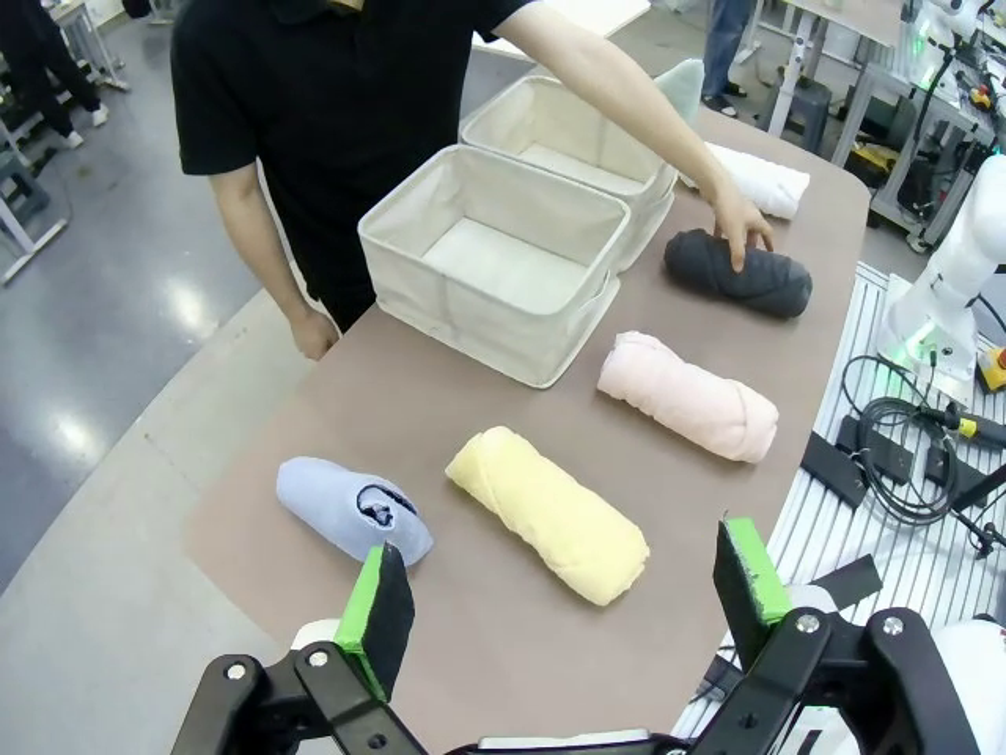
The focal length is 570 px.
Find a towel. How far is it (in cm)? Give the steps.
Position in the image: (585, 541)
Endpoints: (467, 442), (633, 581)
Size in the image = √((633 − 467)² + (581 − 442)²) = 217 px
Actual size ≈ 22.0 cm
Distance from the camera = focal length × actual size / size in the image = 570 × 22.0 / 217 = 57.8 cm
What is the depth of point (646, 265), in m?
0.80
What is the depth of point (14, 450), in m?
1.64
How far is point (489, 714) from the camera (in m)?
0.51
